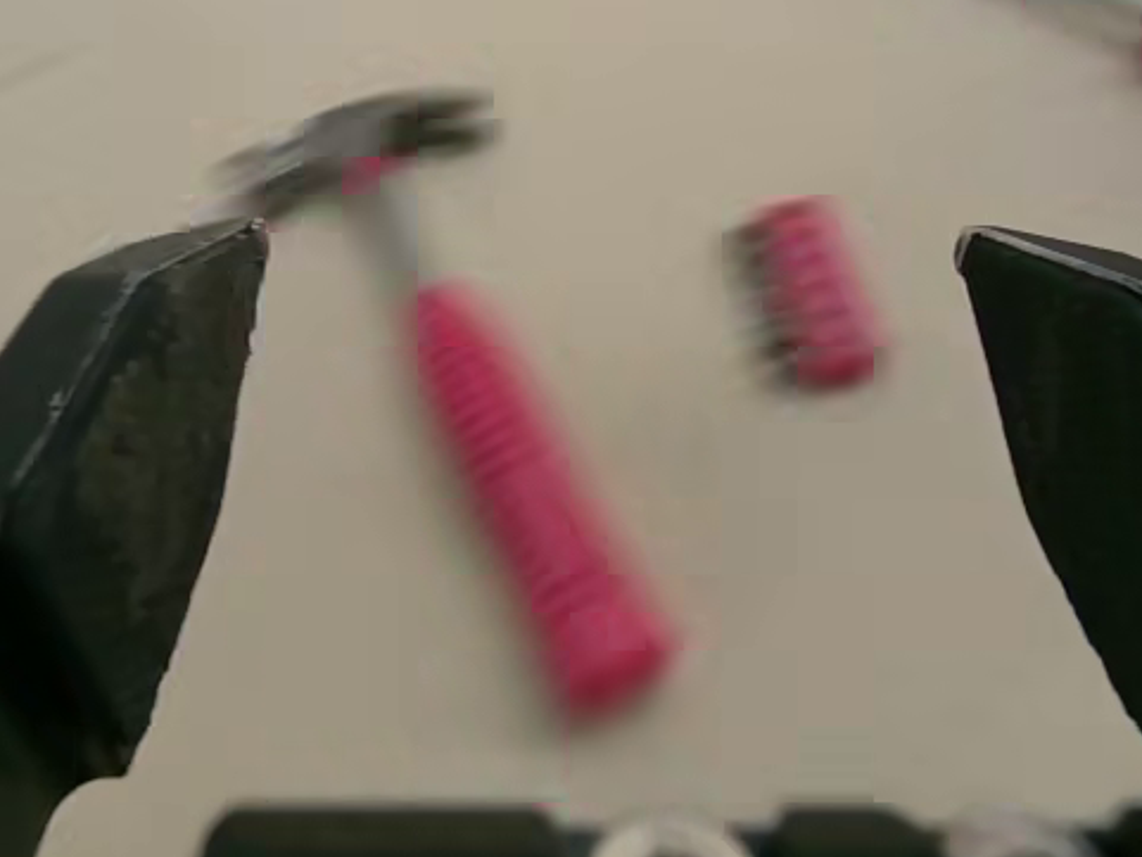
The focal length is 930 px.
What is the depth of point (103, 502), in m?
0.063
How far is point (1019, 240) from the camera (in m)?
0.089
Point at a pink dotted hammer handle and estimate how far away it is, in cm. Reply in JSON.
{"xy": [604, 639], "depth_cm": 15.4}
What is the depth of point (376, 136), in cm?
22.9
